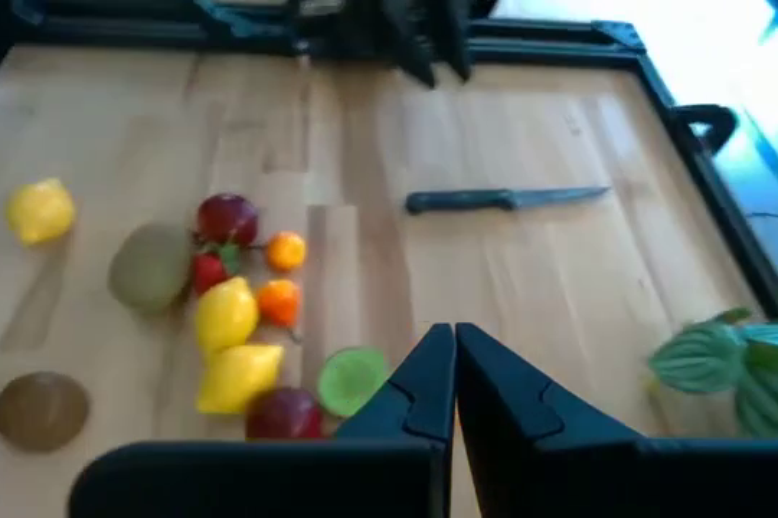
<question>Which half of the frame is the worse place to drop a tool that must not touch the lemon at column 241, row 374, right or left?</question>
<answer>Left</answer>
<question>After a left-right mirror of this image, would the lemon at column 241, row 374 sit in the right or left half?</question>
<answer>Right</answer>
